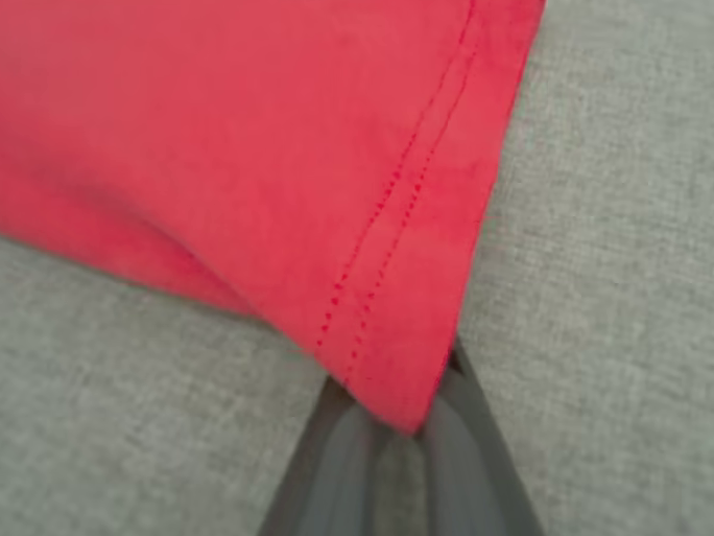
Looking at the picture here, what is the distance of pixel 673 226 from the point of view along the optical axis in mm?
114

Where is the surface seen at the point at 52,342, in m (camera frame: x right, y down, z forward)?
(-0.059, 0.014, 0.102)

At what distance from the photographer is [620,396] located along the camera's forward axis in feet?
0.318

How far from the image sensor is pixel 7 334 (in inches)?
4.10

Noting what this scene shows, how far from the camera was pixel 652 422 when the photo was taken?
0.094m

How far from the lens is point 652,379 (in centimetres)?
9.8

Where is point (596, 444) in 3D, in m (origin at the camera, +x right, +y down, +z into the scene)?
(0.044, 0.032, 0.093)

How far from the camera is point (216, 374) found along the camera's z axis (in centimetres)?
9.9

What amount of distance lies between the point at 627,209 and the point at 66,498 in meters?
0.128

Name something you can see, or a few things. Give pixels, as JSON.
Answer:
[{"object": "garment", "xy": [183, 91]}]

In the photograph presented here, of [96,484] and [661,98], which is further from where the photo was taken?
[661,98]

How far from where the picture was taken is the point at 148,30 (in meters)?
0.145

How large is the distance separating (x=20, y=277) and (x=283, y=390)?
0.062 m

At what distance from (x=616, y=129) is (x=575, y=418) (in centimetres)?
7.7

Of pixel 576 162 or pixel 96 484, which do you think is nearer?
pixel 96 484

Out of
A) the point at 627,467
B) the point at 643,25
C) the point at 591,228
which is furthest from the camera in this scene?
the point at 643,25

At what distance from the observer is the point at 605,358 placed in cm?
10.0

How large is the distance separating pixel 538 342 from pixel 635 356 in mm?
19
